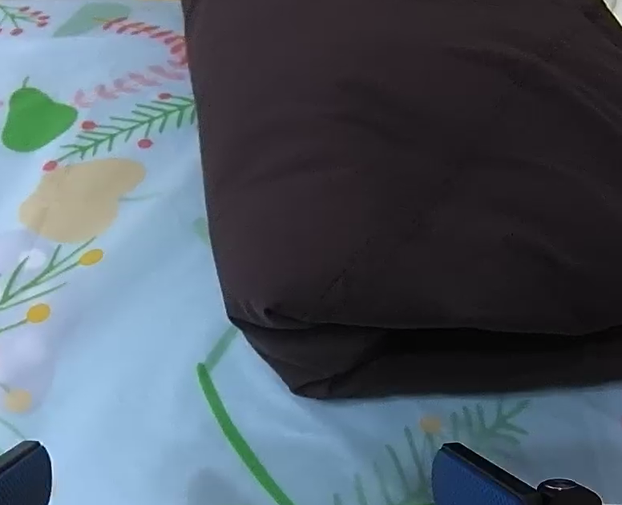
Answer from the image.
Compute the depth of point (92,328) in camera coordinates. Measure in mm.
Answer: 263 mm
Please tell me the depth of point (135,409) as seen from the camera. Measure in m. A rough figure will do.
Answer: 0.24 m
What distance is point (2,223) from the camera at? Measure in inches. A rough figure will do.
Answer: 12 in
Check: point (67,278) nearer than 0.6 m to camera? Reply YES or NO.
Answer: YES
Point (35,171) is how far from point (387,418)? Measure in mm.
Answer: 256 mm
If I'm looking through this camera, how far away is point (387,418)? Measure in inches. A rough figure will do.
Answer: 9 in
